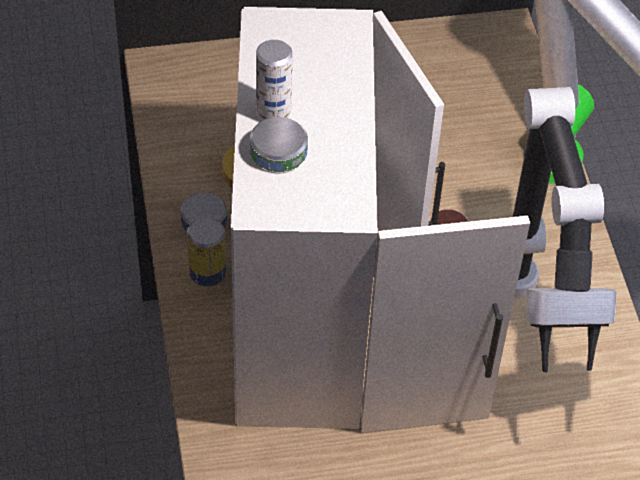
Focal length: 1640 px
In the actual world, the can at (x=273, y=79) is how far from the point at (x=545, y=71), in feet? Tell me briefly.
Roughly 2.4 ft.
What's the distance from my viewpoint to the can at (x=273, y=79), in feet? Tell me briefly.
Roughly 7.8 ft.
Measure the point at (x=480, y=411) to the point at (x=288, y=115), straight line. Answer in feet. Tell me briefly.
Estimated: 2.1 ft.
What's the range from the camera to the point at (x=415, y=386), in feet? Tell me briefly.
About 8.7 ft.
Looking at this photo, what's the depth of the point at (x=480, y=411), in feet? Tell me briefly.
Somewhere near 9.0 ft.
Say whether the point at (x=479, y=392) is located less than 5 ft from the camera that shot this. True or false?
False.
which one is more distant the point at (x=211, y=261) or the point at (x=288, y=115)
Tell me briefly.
The point at (x=211, y=261) is more distant.
